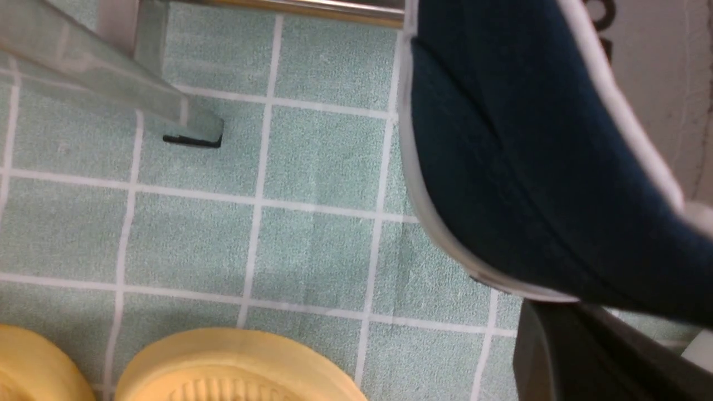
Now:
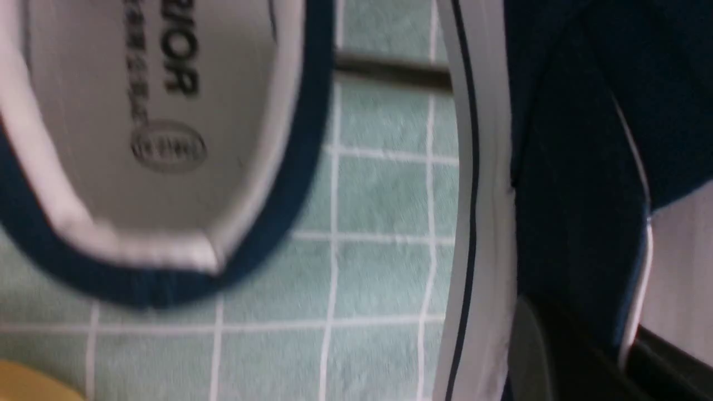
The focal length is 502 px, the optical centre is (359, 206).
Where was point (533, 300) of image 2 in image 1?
on the gripper
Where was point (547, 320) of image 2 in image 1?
on the gripper
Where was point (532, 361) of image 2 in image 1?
on the gripper
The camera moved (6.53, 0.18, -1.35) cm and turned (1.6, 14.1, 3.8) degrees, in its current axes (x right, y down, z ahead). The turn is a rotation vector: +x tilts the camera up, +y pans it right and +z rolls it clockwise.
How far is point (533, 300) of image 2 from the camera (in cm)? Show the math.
Same point in image 1: it moves with the camera, so can't triangulate
Estimated depth ~ 10.9 cm
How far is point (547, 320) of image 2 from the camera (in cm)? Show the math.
Same point in image 1: it moves with the camera, so can't triangulate
Estimated depth ~ 10.1 cm
